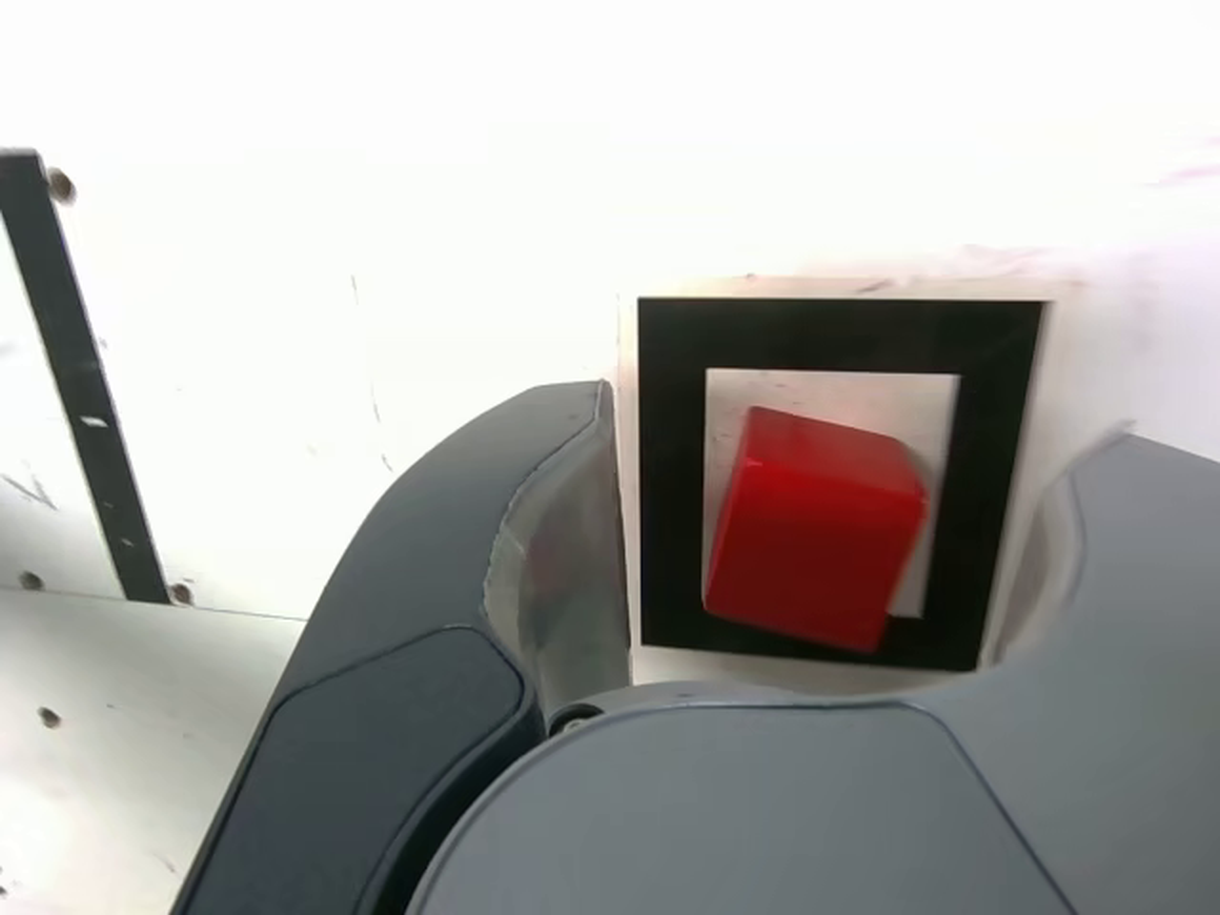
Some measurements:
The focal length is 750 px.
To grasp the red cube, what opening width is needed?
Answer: 42 millimeters.
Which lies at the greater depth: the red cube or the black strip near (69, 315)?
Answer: The black strip.
